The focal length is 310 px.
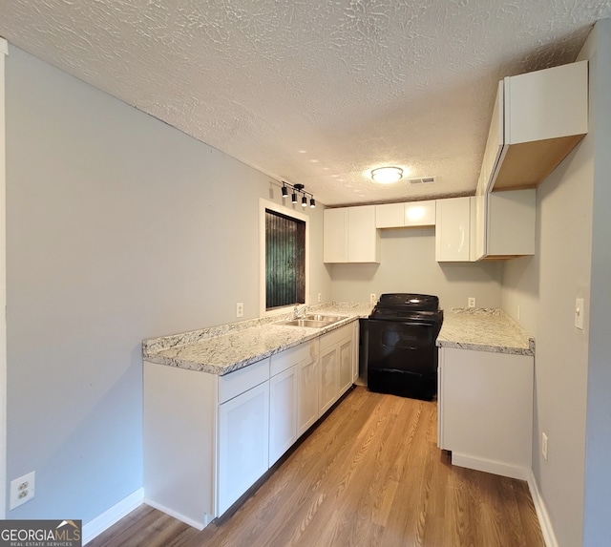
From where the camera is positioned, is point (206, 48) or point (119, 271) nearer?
point (206, 48)

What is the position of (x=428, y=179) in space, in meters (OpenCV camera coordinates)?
(1.16, -0.88, 2.94)

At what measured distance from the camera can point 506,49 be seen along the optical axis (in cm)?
124

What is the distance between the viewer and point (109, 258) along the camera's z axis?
1.58 metres

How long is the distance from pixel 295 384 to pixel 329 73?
1.87 meters

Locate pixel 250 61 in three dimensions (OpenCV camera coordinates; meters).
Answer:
(-0.23, -0.90, 1.32)

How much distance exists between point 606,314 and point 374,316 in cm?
235

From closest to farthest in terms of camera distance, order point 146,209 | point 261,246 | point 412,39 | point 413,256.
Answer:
point 412,39 < point 146,209 < point 261,246 < point 413,256

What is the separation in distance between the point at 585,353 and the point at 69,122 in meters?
2.33

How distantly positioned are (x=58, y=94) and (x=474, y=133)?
7.34 feet

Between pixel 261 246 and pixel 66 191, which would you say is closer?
pixel 66 191

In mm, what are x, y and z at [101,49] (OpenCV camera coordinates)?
(-823, -906, 1260)

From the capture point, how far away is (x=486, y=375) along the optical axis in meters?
2.02

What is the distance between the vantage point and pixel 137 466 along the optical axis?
5.67ft

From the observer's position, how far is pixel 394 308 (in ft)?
11.8

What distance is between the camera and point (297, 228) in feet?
11.7

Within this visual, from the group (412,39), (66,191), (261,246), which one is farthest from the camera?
(261,246)

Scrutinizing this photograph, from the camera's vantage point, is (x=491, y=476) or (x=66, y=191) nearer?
(x=66, y=191)

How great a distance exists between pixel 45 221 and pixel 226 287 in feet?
3.91

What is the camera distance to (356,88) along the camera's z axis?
1501 mm

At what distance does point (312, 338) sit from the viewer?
240 centimetres

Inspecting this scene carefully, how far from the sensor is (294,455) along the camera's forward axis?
2205 mm

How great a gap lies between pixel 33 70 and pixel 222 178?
1.15 meters
